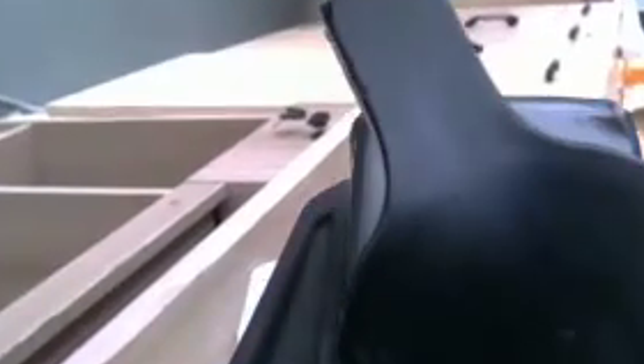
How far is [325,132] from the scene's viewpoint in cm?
85.7

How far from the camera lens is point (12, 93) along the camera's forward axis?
1358mm

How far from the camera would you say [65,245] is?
899 mm

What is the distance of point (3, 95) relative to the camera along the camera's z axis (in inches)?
52.63

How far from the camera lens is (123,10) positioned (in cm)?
163.5

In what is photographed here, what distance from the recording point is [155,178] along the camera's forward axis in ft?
3.765

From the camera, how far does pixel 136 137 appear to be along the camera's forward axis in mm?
1137

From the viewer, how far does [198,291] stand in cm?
56.4
